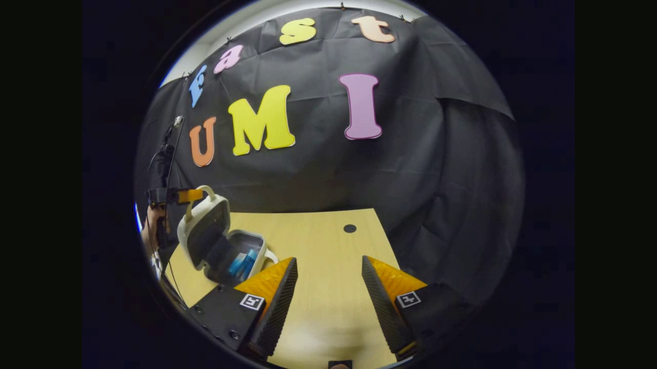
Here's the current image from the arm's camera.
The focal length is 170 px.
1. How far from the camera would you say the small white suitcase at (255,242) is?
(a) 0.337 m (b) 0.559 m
(b)
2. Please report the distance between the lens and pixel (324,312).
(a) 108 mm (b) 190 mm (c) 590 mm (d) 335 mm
(d)
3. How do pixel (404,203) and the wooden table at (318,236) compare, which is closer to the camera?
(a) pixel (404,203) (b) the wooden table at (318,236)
(b)
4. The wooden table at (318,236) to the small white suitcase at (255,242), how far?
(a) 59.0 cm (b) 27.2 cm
(b)
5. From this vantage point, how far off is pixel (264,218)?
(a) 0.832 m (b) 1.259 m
(a)
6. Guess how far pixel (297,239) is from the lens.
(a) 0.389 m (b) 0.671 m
(b)
